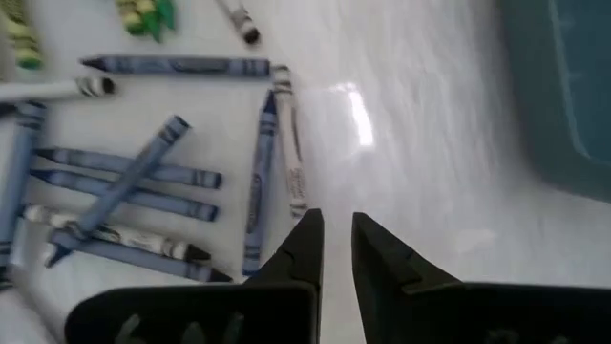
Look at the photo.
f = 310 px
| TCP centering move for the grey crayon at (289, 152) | Left: 2cm and up: 1cm. |
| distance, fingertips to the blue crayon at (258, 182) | 5cm. |
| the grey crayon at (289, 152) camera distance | 15cm. |
